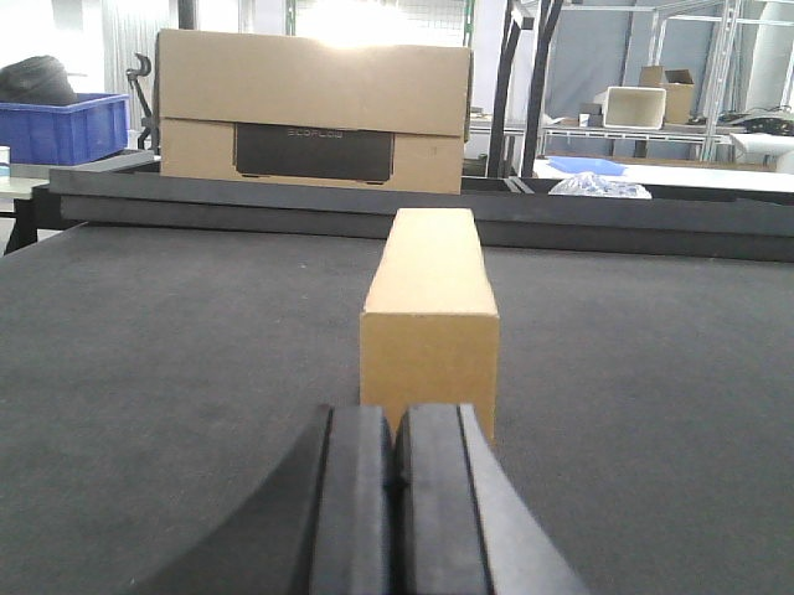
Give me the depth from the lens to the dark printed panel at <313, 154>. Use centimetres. 92.6
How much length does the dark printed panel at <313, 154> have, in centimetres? 23.5
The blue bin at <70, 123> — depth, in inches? 58.0
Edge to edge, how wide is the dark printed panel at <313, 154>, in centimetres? 7.4
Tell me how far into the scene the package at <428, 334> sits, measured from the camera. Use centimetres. 23.5
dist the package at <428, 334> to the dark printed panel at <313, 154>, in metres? 0.730
